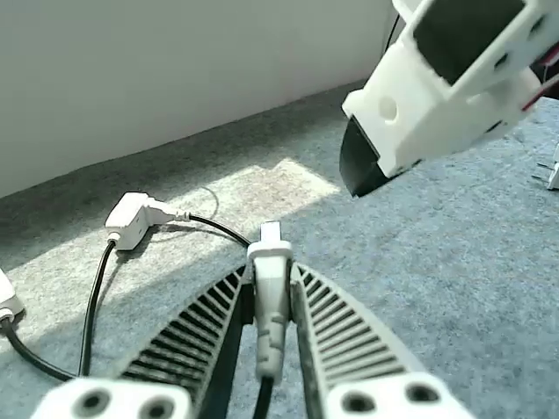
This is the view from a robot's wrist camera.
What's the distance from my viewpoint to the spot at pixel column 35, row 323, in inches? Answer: 10.6 in.
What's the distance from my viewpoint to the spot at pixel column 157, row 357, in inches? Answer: 3.4 in.
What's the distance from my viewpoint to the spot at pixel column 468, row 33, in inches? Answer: 4.7 in.
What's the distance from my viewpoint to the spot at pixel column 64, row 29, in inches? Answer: 14.5 in.
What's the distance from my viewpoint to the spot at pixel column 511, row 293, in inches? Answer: 10.6 in.
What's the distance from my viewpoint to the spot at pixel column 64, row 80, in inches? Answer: 15.2 in.
